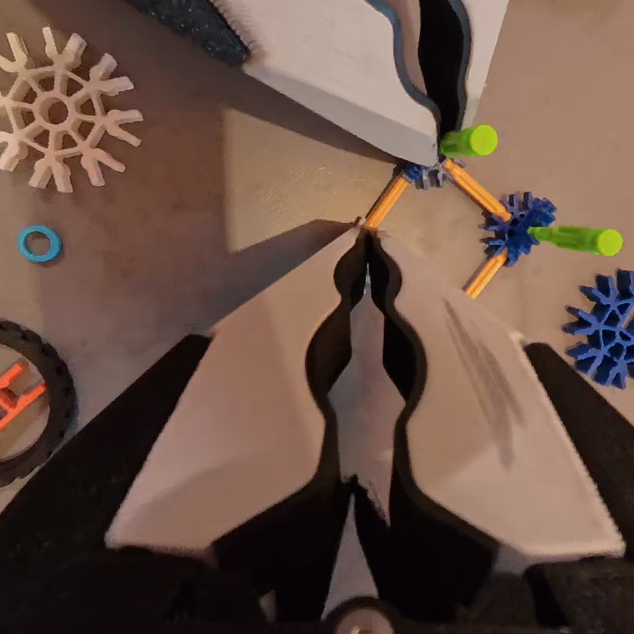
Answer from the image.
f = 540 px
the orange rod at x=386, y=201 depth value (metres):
0.149
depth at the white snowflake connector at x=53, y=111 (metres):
0.142
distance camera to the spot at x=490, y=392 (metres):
0.083
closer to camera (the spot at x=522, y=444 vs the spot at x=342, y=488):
spot at x=522, y=444
